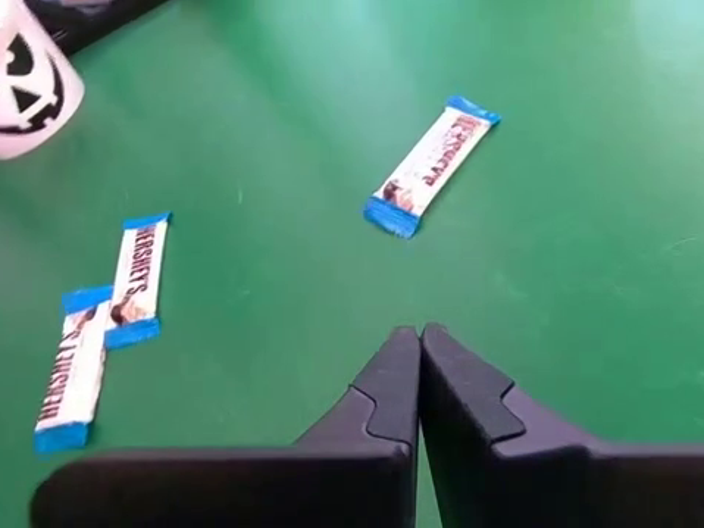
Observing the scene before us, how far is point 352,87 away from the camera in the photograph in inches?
12.97

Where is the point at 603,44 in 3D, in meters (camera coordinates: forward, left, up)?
(0.274, -0.150, 0.130)

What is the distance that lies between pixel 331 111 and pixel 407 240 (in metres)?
0.126

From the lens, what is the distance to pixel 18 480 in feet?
0.829

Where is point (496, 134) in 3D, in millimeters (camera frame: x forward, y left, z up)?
(265, -82, 73)

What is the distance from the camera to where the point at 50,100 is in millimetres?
424

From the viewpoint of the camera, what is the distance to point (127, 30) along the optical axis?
50.2 cm

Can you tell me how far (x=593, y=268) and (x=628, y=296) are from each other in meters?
0.019

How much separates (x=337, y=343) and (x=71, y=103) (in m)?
0.372

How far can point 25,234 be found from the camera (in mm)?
367

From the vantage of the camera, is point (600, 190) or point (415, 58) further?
point (415, 58)

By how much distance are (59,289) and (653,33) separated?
1.313 ft

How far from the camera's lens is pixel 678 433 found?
165mm

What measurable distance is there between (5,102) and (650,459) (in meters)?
0.499

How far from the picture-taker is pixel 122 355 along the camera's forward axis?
0.273m

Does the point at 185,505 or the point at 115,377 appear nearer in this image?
the point at 185,505

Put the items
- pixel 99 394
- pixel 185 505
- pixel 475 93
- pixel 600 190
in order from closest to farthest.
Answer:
1. pixel 185 505
2. pixel 600 190
3. pixel 99 394
4. pixel 475 93

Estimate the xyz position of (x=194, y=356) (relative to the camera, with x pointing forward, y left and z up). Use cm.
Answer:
(25.6, 8.3, -4.9)

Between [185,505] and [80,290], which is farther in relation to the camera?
[80,290]

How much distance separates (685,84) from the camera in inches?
9.46

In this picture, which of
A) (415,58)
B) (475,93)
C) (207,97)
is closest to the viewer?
(475,93)

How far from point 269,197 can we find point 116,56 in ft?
0.982

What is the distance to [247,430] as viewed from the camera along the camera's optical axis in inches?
8.81
